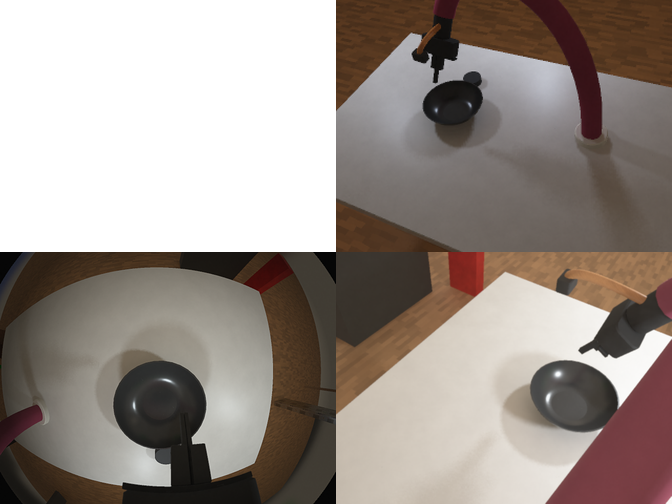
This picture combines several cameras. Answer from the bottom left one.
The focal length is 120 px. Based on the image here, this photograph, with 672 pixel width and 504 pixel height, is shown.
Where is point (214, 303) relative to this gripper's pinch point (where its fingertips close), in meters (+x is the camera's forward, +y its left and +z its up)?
(0.132, -0.109, 0.246)

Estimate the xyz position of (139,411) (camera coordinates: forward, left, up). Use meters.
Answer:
(0.258, 0.065, -0.075)

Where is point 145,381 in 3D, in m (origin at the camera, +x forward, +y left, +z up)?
(0.250, 0.047, -0.007)

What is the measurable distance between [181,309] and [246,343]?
0.673 feet

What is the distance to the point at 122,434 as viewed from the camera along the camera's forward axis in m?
0.263

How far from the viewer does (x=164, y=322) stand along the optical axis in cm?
25.7

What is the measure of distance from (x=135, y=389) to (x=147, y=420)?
0.079 metres

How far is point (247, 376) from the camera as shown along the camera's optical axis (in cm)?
28.5

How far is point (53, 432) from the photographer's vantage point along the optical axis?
0.240 m

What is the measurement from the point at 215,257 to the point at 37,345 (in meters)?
1.426

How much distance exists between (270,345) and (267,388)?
0.147 m

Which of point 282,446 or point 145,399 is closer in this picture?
point 145,399

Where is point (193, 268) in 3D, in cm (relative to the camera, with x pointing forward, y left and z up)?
(85.3, -27.0, 114.6)

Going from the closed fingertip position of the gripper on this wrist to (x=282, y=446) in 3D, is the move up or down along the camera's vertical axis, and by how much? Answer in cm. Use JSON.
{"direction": "down", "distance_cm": 122.4}

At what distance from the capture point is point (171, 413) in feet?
0.873

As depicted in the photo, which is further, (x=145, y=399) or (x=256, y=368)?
(x=256, y=368)

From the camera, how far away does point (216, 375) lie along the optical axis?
0.903ft

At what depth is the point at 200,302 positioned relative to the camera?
0.262 m

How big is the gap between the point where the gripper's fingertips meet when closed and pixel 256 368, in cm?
29.8

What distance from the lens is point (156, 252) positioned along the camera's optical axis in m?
0.838

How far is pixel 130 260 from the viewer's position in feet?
2.695

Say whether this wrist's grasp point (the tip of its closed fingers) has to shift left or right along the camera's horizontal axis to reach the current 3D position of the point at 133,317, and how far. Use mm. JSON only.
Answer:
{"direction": "left", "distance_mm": 100}

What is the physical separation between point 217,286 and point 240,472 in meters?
2.028

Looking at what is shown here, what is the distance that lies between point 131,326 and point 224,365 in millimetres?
244
